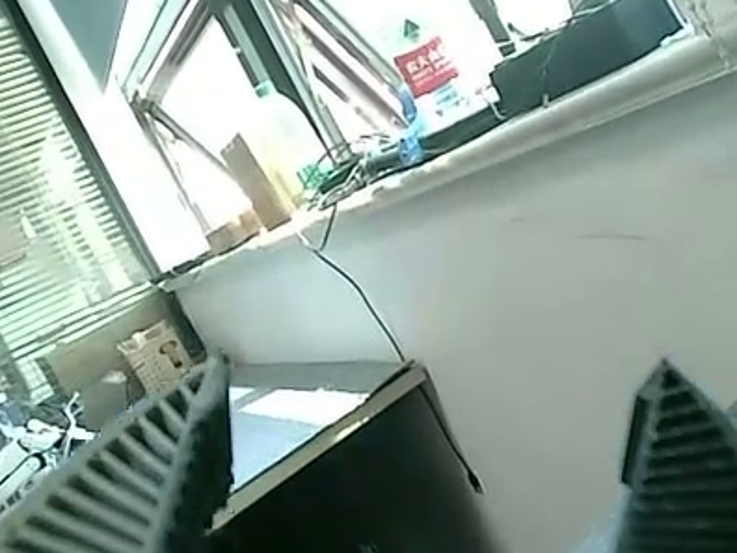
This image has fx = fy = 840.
1. How far away does the spot at pixel (590, 499) sit from the point where this was shot? Answer in cm. Format: JSON
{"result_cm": 112}
2. Compare the depth of the spot at pixel (192, 235) and the spot at pixel (315, 499). Which is farther? Format: JSON
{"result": "spot at pixel (192, 235)"}
3. Is the spot at pixel (99, 101) farther from the camera than the spot at pixel (600, 511), or is it the other way around? Format: JSON
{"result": "spot at pixel (99, 101)"}
4. Distance of the spot at pixel (549, 257) from the lens? Answer in cm. Format: JSON
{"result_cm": 97}
5. Determine the distance from the spot at pixel (192, 235) to the spot at pixel (430, 49). Answer in cm. Format: JSON
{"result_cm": 163}
6. Tell me the distance from the viewpoint to the spot at pixel (430, 49). Answer in cm. Format: JSON
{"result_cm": 104}
